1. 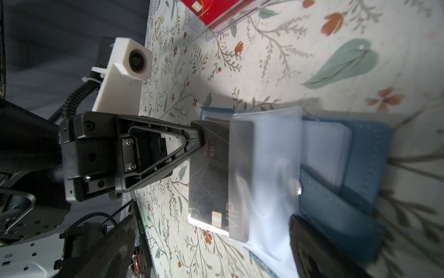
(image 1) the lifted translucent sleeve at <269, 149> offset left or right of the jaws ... 4 centimeters to the right.
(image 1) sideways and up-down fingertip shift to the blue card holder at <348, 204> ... 6 centimeters to the right and 3 centimeters up.
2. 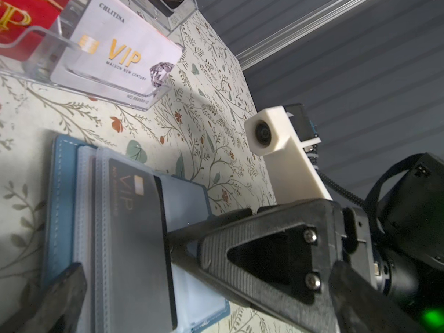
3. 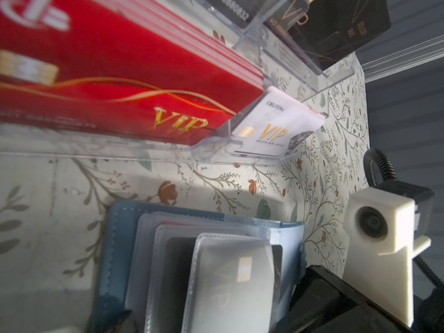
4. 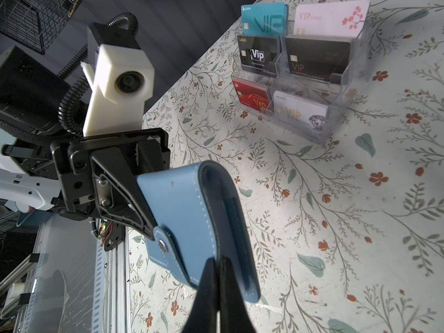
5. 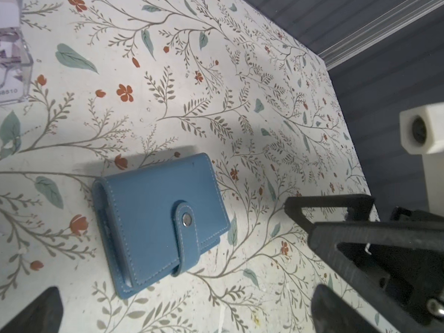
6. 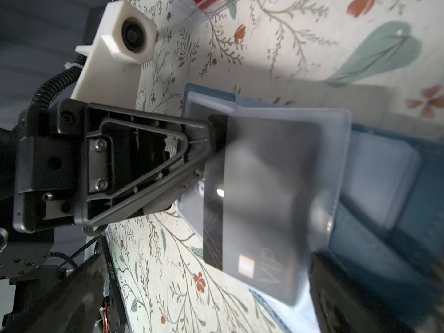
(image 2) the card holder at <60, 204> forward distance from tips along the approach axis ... 3 centimeters.
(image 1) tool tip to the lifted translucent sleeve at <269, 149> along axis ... 3 centimeters.
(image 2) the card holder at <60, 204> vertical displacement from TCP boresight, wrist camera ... 1 centimeter up.
